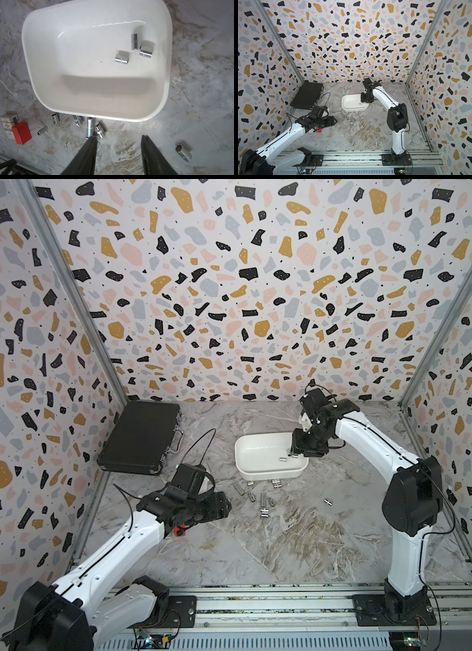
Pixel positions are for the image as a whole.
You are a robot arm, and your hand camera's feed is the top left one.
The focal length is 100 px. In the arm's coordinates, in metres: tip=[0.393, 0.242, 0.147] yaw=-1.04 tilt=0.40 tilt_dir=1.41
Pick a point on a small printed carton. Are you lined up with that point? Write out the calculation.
Small printed carton: at (9, 121)
Spot straight below the gripper: (138, 96)
Error right in the image ~ -0.417 m
Error up in the image ~ -0.124 m
Image right, in the arm's axes = (cos(yaw), sin(yaw)) = (cos(-1.04), sin(-1.04)) = (0.506, -0.862)
Image up, in the arm's axes = (-sin(yaw), cos(yaw)) = (0.862, 0.506)
Move = error right * image right + error up * image up = -0.417 * (0.506, -0.862) + (-0.124) * (0.862, 0.506) = (-0.318, 0.297) m
Target = tip + move = (0.393, 0.242) + (-0.318, 0.297) = (0.075, 0.539) m
Length of the move = sqrt((-0.318)**2 + 0.297**2) = 0.435 m
Lined up (within 0.02 m)? 0.435 >= 0.02, so no
